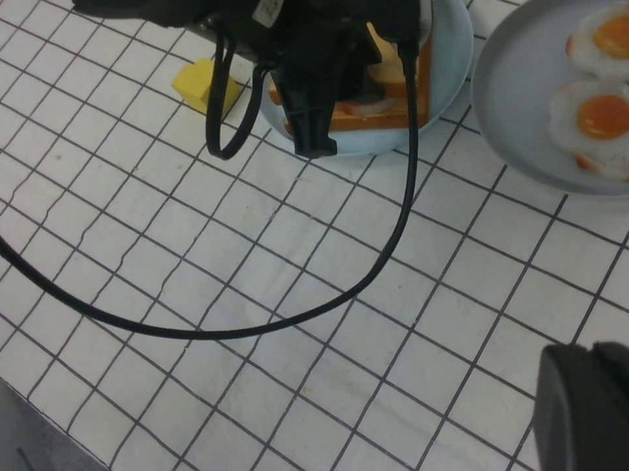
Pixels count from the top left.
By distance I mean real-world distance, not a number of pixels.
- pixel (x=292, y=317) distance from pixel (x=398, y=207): 4.6 in
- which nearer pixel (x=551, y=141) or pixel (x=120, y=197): pixel (x=551, y=141)
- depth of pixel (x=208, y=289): 18.7 in
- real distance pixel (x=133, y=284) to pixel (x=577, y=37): 15.9 in
